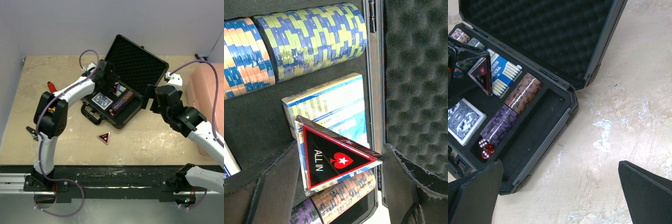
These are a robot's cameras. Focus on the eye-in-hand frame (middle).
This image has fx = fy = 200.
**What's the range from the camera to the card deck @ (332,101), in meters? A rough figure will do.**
0.15 m

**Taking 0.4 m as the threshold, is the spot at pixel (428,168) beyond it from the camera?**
nope

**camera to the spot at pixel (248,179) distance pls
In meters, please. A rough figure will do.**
0.08 m

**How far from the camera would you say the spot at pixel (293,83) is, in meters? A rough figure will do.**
0.14 m

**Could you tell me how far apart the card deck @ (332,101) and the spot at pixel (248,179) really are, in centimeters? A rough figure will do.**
9 cm

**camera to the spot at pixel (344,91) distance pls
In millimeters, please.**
157 mm

